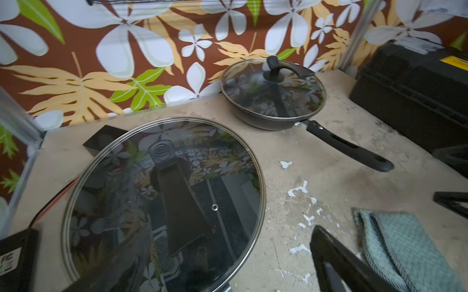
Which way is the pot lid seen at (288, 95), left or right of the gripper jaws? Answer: right
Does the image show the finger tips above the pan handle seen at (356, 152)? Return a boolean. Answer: false
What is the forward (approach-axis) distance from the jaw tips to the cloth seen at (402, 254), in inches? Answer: 4.3 in
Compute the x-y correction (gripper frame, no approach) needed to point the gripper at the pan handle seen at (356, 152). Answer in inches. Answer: 9.1 in to the right, 2.5 in down
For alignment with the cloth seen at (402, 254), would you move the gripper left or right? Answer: right
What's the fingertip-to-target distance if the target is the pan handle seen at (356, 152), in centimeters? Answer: 31.2 cm
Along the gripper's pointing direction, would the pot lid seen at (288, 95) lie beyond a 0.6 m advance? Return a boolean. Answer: false
